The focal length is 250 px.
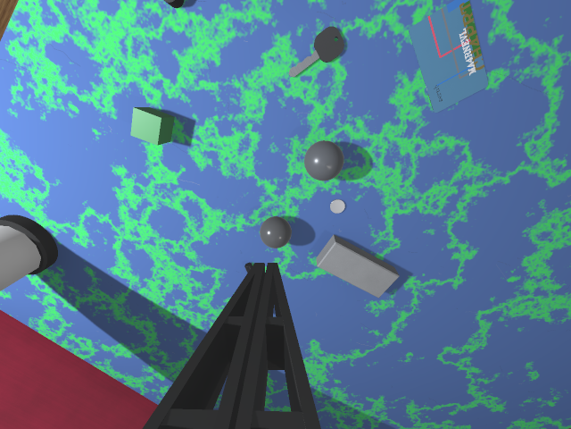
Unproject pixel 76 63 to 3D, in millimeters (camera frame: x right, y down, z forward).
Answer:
(-224, -161, 266)

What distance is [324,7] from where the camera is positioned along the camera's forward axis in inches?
9.21

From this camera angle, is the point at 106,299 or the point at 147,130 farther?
the point at 106,299

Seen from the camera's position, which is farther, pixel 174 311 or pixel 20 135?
pixel 174 311

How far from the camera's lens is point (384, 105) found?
0.26 meters

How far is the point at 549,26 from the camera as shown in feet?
0.75

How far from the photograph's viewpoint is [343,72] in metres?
0.25

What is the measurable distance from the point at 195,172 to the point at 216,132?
57 mm

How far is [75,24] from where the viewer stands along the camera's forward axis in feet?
0.82

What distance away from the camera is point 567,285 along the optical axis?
0.34 metres

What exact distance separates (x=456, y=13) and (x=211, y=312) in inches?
18.56

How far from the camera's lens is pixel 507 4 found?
0.738 feet

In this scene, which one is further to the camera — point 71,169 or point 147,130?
point 71,169

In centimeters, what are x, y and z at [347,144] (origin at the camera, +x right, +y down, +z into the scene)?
(7.1, -8.0, 28.2)

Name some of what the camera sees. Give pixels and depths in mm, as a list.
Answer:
- cube [152,125]: 258 mm
- coin [337,206]: 310 mm
- card [449,54]: 242 mm
- key [322,49]: 244 mm
- ball [324,160]: 249 mm
- block [356,266]: 321 mm

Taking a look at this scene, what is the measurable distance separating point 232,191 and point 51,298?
370 mm

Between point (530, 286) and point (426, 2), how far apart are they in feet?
1.24

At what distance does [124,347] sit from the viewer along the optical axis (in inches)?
17.51
